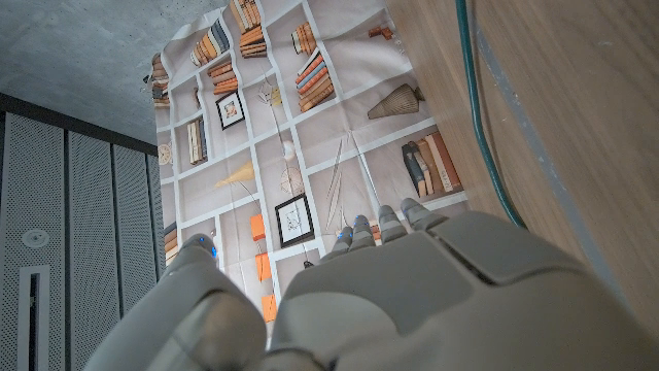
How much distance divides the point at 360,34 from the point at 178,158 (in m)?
0.690

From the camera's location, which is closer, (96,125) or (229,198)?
(229,198)

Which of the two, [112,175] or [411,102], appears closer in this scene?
[411,102]

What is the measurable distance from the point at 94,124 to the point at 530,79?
180.3 centimetres

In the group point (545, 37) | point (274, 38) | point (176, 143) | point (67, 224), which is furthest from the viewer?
point (67, 224)

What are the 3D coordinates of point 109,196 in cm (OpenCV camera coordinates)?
(-113.0, 2.3, 120.5)

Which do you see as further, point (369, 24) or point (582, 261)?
point (369, 24)

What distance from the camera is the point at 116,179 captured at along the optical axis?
126.1 cm

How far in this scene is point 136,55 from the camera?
0.995 metres

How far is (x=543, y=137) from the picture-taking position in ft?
0.746

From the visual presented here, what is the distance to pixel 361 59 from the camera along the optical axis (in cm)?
61.3

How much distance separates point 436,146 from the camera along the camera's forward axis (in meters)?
0.518

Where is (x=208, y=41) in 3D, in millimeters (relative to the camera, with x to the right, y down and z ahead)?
(-420, -499, 831)

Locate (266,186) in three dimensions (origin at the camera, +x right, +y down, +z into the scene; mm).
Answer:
(-165, -14, 647)

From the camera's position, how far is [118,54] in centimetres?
97.2

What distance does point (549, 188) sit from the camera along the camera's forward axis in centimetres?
24.2

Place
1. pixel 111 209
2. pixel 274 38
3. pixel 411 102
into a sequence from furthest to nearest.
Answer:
1. pixel 111 209
2. pixel 274 38
3. pixel 411 102

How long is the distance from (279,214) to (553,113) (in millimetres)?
538

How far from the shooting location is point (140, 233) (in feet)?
4.154

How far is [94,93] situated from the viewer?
1.098 m

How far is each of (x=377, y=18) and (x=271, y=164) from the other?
0.466m

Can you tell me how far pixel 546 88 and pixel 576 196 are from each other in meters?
0.096

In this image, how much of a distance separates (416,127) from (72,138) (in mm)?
1612
